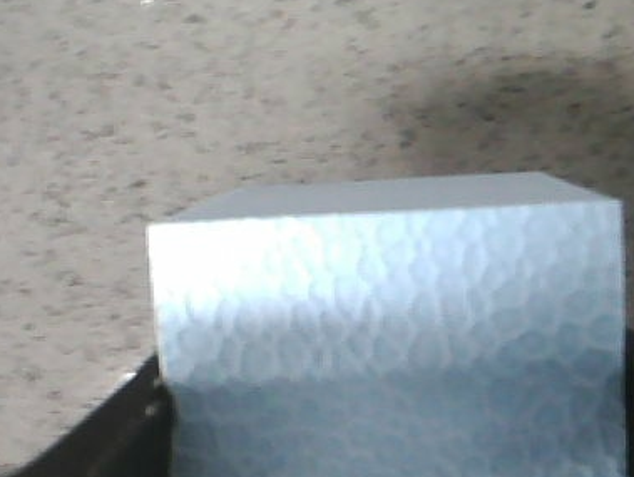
How much distance separates the camera from the spot at column 19, row 97 (inches)? Reply in plain English. Close to 9.7 inches.
Estimate how far from the lens the spot at column 462, row 400 is. Answer in inches. Reply in plain English. I'd say 4.2 inches.
What distance separates the spot at column 238, row 205 from the camera (inches)? Reply in plain English. It's about 5.0 inches away.
